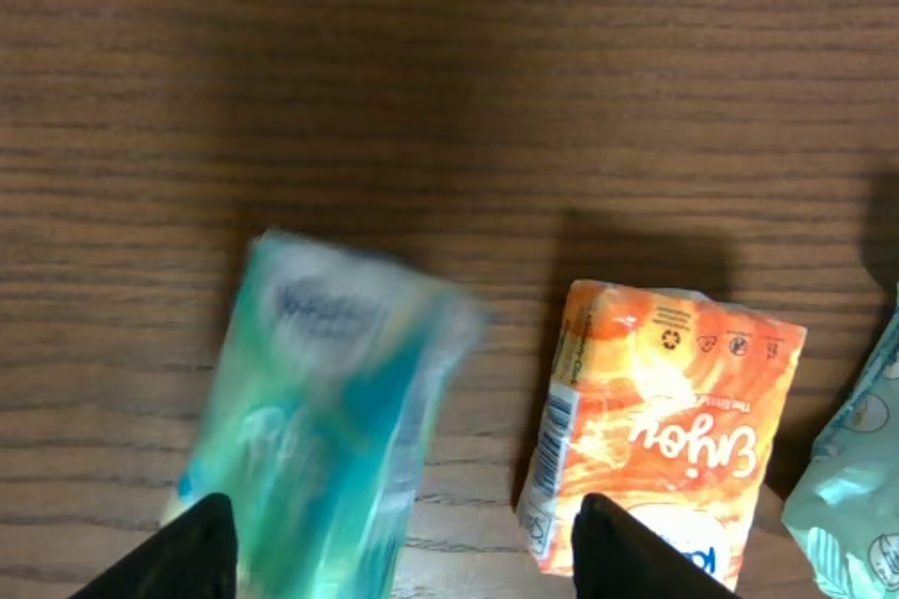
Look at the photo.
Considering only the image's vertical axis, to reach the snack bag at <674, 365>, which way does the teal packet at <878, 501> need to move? Up.
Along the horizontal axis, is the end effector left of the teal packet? Yes.
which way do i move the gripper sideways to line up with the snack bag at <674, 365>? Right.
